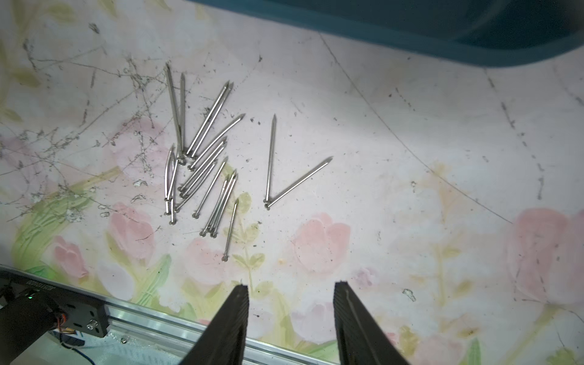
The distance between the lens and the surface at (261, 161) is 18.4 centimetres.
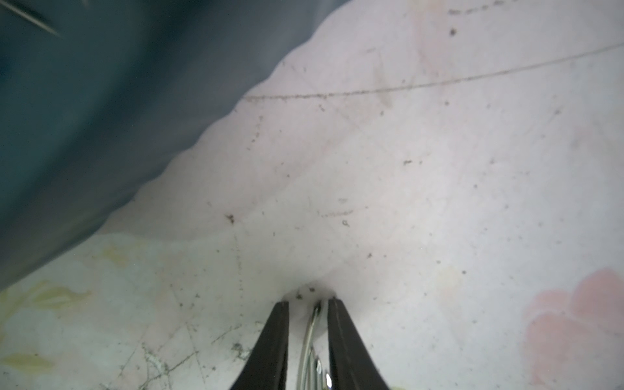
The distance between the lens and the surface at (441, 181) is 8.2 centimetres.
